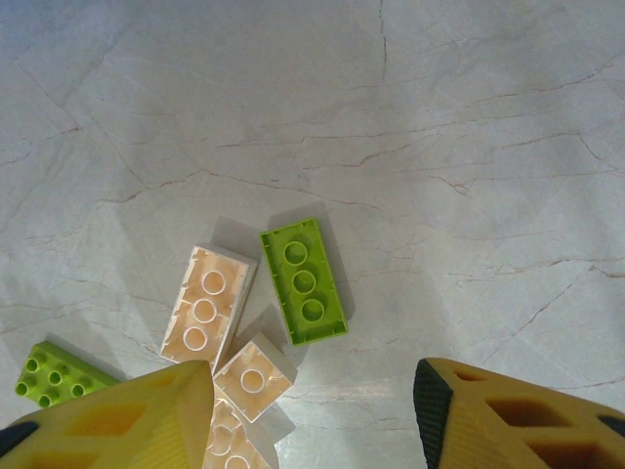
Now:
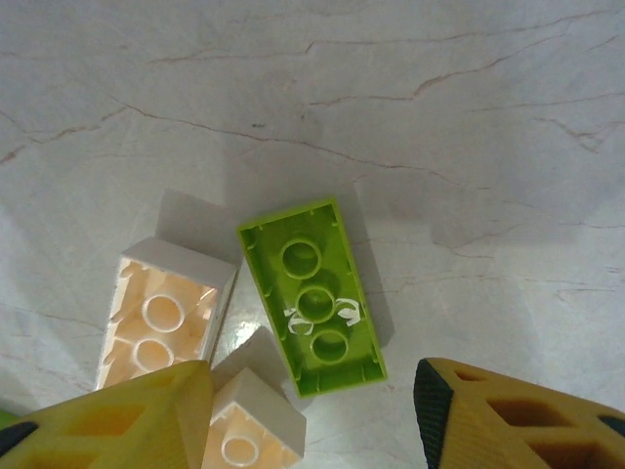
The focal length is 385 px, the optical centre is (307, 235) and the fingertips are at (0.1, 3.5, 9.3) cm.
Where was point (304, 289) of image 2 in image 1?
[297, 272]
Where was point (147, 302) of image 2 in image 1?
[205, 275]
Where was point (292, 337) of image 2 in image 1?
[289, 305]
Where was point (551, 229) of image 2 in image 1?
[447, 240]
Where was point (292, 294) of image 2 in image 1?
[290, 276]
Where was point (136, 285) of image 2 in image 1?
[200, 264]
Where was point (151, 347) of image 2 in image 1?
[204, 305]
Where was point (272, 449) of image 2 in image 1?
[274, 379]
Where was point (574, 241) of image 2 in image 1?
[462, 248]
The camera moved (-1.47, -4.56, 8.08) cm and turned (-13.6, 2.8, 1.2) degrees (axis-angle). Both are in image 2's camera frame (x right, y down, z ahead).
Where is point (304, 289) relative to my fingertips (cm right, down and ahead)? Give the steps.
Same point in image 1: (297, 272)
Lens distortion: small
Without the rotation = (297, 272) rotated by (13.6, -2.8, -1.2) degrees = (278, 181)
Parallax in y = 181 - 289 = -108 px
Pixels from centre = 181 - 235 = -54 px
Depth = (focal length × move down - pixels from centre × move ahead) / parallax = (385 × (-4.56) - (-54) × 8.08) / (-108) = (-1755.6 - (-436.32)) / (-108) = -1319.28 / (-108) = 12.2 cm
Right of the camera = (x - centre x) × depth / focal length = (304 - 307) × 12.2 / 385 = -0.1 cm
Down from the camera = (y - centre y) × depth / focal length = (289 - 235) × 12.2 / 385 = 1.7 cm
Offset = (right, down, depth) - fingertips = (-0.1, 1.7, 12.2) - (0.1, 3.5, 9.3) = (-0.2, -1.8, 2.9) cm
Is that point where the fingertips would close? no
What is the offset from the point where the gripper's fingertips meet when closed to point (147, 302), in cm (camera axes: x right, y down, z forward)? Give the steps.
Same point in image 1: (205, 275)
Lens distortion: small
Without the rotation = (205, 275) rotated by (13.6, -2.8, -1.2) degrees = (184, 185)
Parallax in y = 185 - 302 = -117 px
Pixels from centre = 185 - 235 = -50 px
Depth = (focal length × move down - pixels from centre × move ahead) / parallax = (385 × (-4.56) - (-50) × 8.08) / (-117) = (-1755.6 - (-404)) / (-117) = -1351.6 / (-117) = 11.6 cm
Right of the camera = (x - centre x) × depth / focal length = (147 - 307) × 11.6 / 385 = -4.8 cm
Down from the camera = (y - centre y) × depth / focal length = (302 - 235) × 11.6 / 385 = 2.0 cm
Offset = (right, down, depth) - fingertips = (-4.8, 2.0, 11.6) - (0.1, 3.5, 9.3) = (-4.9, -1.5, 2.3) cm
Is that point where the fingertips would close? no
